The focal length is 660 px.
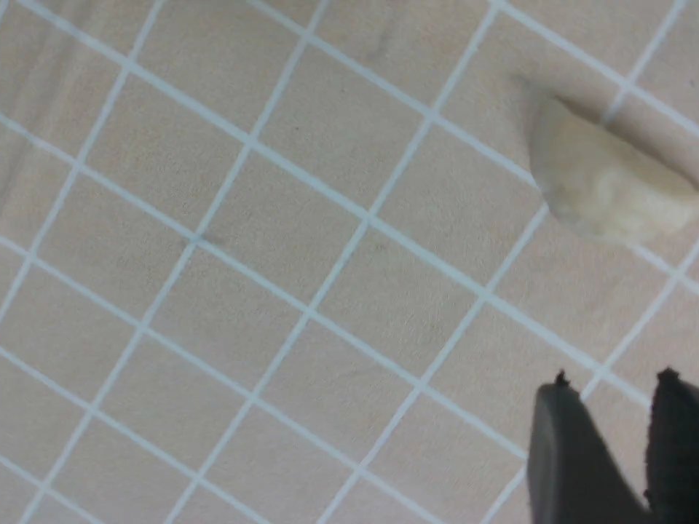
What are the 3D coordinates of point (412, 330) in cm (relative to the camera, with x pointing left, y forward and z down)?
(-2.2, 23.4, 2.4)

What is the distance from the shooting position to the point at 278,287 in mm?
237

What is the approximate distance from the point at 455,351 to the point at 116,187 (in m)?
0.134

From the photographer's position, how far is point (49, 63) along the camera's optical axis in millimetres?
234

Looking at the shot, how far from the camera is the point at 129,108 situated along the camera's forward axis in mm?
233

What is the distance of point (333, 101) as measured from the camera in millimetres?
224

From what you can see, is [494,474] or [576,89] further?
[494,474]

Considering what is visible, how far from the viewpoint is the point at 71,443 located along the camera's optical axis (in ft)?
0.846

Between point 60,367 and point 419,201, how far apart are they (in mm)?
150

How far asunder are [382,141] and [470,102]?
0.032 m

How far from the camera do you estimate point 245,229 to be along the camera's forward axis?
235 millimetres

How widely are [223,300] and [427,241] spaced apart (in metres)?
0.077

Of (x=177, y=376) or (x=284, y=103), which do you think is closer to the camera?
(x=284, y=103)

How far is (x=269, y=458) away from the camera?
249 millimetres

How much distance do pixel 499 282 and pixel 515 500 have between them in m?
0.081

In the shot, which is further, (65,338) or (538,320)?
(65,338)

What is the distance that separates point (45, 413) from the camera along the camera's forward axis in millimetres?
257

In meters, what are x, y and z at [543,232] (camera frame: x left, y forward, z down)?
(-0.066, 0.223, -0.010)

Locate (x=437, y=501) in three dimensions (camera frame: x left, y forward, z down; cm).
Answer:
(-3.3, 24.3, 8.9)

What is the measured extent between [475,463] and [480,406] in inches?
0.86

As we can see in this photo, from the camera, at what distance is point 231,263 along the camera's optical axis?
238 mm
